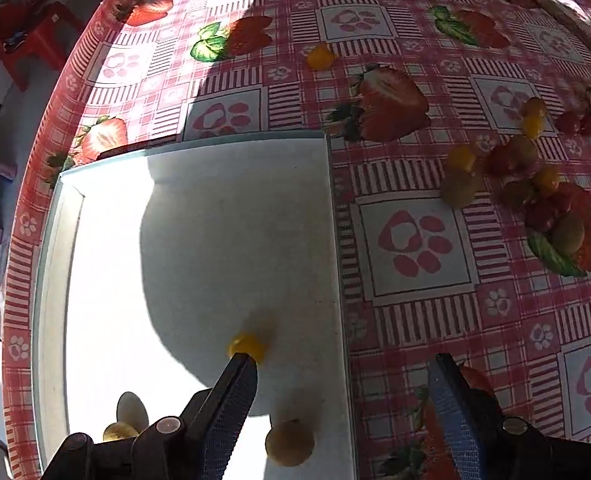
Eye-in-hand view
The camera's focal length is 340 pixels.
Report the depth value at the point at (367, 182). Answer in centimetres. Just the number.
22.2
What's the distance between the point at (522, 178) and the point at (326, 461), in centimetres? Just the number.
24.0
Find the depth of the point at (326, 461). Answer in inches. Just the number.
6.4
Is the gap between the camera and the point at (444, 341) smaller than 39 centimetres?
Yes
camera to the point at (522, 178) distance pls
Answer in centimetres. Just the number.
21.3
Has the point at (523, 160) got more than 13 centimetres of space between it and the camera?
Yes
